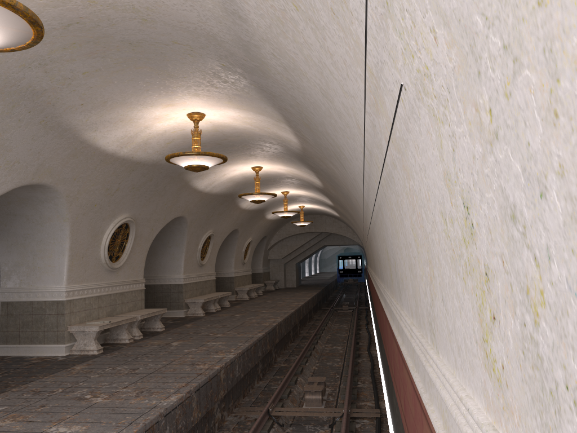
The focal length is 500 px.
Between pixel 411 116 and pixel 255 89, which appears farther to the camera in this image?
pixel 255 89

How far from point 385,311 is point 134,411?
2914 millimetres

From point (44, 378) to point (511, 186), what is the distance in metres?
7.87

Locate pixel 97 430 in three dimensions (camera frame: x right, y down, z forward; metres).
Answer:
(-1.83, 2.05, 4.80)

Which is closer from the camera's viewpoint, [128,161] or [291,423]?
[291,423]

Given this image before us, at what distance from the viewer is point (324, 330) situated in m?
18.3

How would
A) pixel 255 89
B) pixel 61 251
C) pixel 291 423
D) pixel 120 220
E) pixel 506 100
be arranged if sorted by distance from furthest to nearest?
pixel 120 220 → pixel 61 251 → pixel 291 423 → pixel 255 89 → pixel 506 100

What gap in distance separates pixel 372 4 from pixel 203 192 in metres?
12.5

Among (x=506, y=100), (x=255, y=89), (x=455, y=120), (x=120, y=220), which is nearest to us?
(x=506, y=100)

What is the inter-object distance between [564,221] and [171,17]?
478 cm

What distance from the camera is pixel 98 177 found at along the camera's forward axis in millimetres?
8863

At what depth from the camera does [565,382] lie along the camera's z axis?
585mm

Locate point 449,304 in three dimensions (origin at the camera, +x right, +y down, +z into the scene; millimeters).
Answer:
(436, 239, 1354)

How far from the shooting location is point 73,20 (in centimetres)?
496

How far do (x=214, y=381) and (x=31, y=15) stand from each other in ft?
17.9

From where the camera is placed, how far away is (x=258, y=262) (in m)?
26.8

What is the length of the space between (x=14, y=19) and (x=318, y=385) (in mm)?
8027

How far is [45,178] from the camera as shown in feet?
25.1

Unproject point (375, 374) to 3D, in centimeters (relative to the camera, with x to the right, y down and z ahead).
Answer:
(196, 354, 1124)

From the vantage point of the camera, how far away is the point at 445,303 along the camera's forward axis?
4.62 ft

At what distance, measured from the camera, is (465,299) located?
1118 millimetres

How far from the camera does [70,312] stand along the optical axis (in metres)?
9.14

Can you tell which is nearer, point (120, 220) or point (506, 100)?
point (506, 100)
